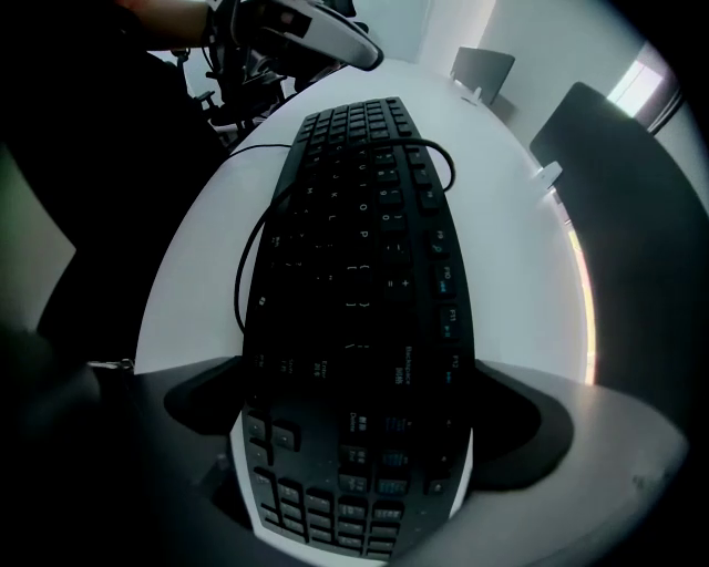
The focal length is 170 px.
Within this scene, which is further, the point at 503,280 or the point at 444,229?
the point at 503,280

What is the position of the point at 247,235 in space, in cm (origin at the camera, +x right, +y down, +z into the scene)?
(-8.7, -3.7, 12.3)

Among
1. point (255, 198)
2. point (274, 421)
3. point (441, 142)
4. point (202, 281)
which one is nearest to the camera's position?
point (274, 421)

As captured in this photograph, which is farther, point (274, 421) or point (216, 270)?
point (216, 270)

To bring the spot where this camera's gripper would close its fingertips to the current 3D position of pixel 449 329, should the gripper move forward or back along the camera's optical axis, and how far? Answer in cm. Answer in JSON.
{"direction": "back", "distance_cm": 2.1}

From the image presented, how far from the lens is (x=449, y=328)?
8.6 centimetres

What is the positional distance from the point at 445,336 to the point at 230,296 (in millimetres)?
145

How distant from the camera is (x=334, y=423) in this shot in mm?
81

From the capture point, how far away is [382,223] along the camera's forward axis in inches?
4.26

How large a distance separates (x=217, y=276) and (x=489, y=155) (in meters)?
0.414

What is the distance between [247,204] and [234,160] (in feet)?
0.308

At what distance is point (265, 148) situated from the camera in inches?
6.33

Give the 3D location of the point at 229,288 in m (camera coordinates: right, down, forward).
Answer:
(-0.092, 0.006, 0.109)

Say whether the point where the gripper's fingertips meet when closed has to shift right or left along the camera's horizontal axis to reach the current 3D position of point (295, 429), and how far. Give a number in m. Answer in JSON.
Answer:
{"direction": "left", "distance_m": 0.030}

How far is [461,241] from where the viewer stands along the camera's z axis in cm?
13.4

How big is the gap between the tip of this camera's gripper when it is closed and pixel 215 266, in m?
0.122

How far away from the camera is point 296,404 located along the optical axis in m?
0.090

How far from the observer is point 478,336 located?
0.356 feet

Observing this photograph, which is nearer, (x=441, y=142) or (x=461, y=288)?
(x=461, y=288)

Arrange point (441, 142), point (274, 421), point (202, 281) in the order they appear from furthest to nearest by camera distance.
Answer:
point (441, 142) → point (202, 281) → point (274, 421)

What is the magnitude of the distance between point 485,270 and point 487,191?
123mm

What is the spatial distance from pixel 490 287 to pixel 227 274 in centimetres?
21.7

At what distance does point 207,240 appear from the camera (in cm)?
12.0

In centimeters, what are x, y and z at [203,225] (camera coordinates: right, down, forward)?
(-14.3, -5.2, 12.5)

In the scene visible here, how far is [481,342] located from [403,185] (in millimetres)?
135

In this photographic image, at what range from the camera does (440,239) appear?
10.1 cm

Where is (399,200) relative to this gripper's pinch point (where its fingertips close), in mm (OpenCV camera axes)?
(40, -109, 3)
